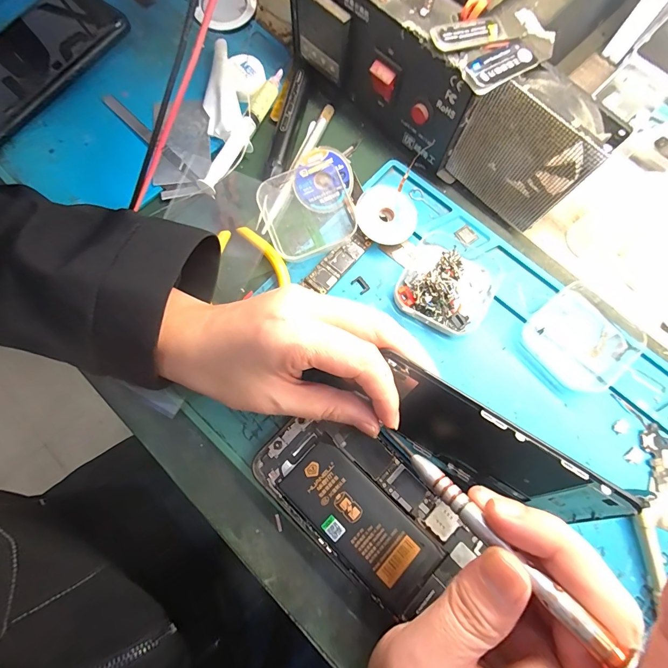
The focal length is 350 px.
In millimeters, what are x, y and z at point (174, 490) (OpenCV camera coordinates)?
(-209, 204, 453)

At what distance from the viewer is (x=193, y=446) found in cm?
22.8

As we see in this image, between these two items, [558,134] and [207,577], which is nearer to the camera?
[558,134]

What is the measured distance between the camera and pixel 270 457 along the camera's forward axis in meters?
0.222

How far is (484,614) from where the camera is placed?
0.128m

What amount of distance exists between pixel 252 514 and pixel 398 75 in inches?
11.85

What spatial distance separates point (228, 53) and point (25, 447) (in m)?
1.126

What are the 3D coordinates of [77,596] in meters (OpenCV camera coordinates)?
(-0.146, 0.149, 0.198)

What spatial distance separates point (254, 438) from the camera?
0.229m

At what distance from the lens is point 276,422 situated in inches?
9.17

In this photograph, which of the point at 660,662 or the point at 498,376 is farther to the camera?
the point at 498,376

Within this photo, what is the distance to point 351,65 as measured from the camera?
0.254 metres

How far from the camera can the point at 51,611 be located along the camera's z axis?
18.8 cm

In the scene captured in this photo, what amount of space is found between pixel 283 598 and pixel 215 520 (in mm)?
62

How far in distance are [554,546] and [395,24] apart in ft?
0.918

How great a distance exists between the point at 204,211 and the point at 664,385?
355 mm

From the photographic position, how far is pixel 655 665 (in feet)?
0.328

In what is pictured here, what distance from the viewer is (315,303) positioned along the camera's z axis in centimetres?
17.4

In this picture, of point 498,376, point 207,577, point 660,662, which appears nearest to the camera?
point 660,662

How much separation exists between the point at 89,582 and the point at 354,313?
0.720ft

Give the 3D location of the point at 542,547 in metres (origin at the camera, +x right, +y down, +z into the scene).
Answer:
(0.077, 0.078, 0.127)

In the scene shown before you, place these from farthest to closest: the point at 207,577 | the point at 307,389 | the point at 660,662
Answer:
the point at 207,577
the point at 307,389
the point at 660,662

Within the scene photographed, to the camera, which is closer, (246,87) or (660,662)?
(660,662)
